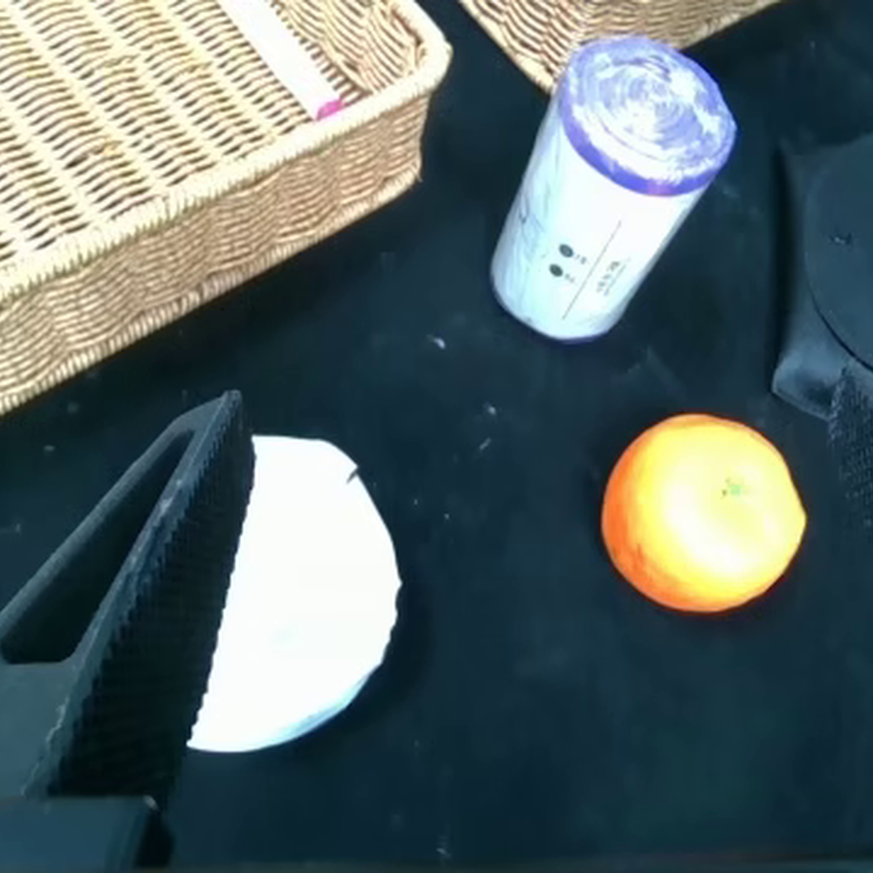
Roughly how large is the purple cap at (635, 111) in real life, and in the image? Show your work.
Actual span ≈ 6.1 cm
Edges: (563, 75), (725, 156)
Span in the image = √((725 - 563)² + (156 - 75)²) = 181 px
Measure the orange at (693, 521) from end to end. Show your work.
Actual span ≈ 7.4 cm
Edges: (632, 583), (771, 444)
Span in the image = √((771 - 632)² + (583 - 444)²) = 197 px
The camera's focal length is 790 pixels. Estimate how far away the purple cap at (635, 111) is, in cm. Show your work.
Distance = focal length × actual span / span in the image = 790 × 6.1 / 181 = 26.6 cm
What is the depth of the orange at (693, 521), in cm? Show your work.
Distance = focal length × actual span / span in the image = 790 × 7.4 / 197 = 29.7 cm
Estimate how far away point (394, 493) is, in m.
0.307
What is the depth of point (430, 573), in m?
0.297
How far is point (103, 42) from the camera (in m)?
0.348
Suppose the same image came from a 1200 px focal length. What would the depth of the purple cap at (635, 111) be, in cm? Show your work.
Distance = focal length × actual span / span in the image = 1200 × 6.1 / 181 = 40.4 cm
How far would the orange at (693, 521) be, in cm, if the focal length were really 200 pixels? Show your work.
Distance = focal length × actual span / span in the image = 200 × 7.4 / 197 = 7.5 cm
